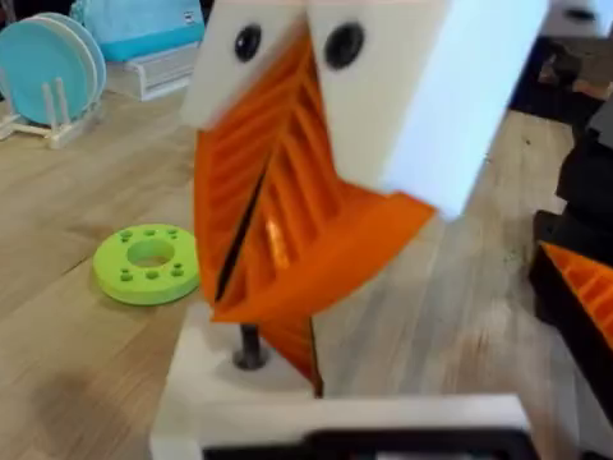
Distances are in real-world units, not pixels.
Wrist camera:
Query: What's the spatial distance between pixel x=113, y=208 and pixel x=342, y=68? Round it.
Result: 41 cm.
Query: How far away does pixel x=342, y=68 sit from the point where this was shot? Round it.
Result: 12 cm.
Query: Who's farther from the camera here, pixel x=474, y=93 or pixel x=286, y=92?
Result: Pixel x=286, y=92.
